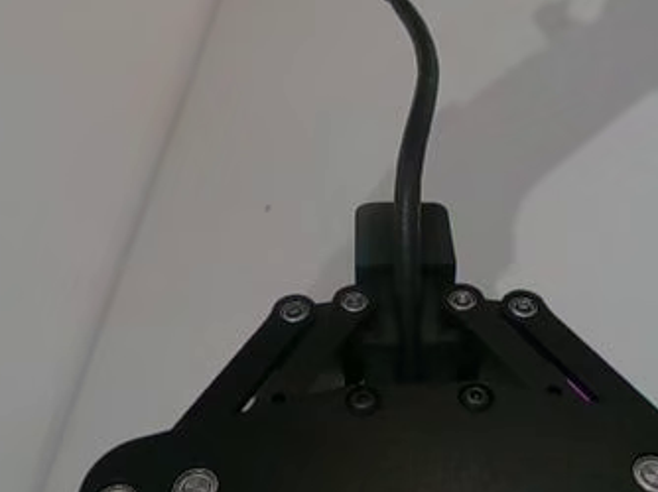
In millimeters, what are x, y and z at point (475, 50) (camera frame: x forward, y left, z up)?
(384, -75, 100)

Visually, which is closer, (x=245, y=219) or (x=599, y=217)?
(x=599, y=217)

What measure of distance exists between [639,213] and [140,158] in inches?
15.70

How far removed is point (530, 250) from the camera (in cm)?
31.4

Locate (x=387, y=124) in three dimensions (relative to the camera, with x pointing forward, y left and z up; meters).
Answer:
(0.413, -0.032, 0.065)

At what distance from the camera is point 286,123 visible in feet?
1.602

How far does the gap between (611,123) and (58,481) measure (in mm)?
419

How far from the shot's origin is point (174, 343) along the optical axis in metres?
0.482

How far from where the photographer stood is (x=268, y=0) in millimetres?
574

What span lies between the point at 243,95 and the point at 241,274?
0.150 m

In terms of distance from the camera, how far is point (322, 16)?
0.510m

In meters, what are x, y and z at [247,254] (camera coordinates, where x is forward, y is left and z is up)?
(0.463, 0.047, -0.004)

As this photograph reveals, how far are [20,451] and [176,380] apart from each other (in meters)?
0.159

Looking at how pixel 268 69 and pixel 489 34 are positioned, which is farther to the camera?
pixel 268 69

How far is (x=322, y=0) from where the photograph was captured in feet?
1.699

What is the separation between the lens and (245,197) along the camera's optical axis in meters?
0.488

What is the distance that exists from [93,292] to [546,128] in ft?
1.188

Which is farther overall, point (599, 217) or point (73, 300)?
point (73, 300)

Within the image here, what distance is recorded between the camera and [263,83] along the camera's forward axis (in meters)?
0.533

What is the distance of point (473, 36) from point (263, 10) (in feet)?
0.763

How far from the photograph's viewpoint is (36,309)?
1.779 ft
